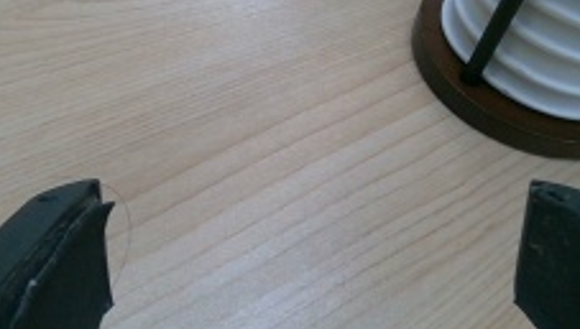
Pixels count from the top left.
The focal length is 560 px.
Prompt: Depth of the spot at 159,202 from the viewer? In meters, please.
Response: ~0.180 meters

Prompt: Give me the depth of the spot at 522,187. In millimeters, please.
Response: ~204 millimeters

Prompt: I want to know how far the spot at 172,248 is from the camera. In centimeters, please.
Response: ~17.1 centimeters

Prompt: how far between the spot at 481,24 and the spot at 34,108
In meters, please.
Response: ~0.166 meters

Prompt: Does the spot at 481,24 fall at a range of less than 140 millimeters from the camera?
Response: No

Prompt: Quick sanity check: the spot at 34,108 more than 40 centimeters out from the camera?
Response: No

